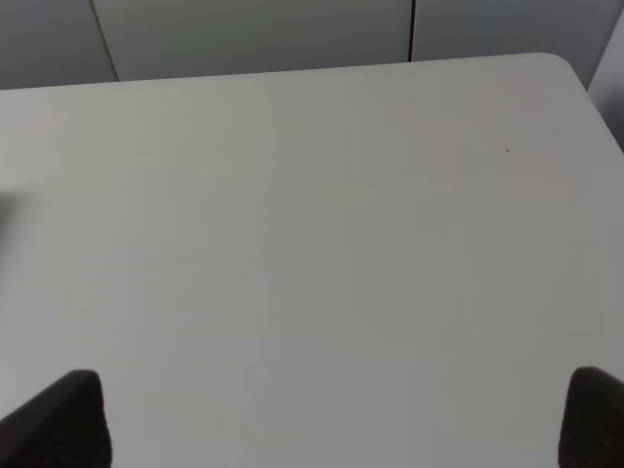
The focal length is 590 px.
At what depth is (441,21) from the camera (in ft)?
2.477

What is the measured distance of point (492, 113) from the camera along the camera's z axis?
0.595 meters

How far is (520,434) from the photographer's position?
377 millimetres

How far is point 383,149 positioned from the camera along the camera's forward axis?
56.0 centimetres

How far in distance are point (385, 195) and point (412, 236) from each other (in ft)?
0.169

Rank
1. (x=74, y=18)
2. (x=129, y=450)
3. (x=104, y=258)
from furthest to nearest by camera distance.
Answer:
(x=74, y=18)
(x=104, y=258)
(x=129, y=450)

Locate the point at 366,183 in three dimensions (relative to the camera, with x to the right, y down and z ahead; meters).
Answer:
(0.046, -0.046, 0.529)

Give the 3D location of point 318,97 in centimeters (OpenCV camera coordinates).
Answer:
(0.4, -14.4, 61.8)

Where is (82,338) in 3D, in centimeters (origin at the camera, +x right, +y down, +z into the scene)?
(-16.5, 7.4, 42.7)

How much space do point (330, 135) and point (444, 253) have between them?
0.174m

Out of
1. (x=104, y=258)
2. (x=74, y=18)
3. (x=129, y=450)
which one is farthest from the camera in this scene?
(x=74, y=18)

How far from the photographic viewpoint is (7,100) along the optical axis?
2.087 ft

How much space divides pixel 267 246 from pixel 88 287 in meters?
0.141

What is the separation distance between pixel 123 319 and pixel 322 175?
21.1cm

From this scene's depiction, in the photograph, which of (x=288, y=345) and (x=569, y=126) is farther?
(x=569, y=126)

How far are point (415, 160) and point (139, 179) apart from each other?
25.2 cm

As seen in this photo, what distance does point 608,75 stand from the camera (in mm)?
786

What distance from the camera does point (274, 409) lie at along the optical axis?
0.390 m

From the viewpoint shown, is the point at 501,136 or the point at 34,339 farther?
the point at 501,136

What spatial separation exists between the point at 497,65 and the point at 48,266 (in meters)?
0.493

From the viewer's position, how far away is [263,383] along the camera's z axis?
402 millimetres

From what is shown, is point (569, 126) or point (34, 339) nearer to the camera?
point (34, 339)

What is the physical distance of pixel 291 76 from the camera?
64.6 centimetres
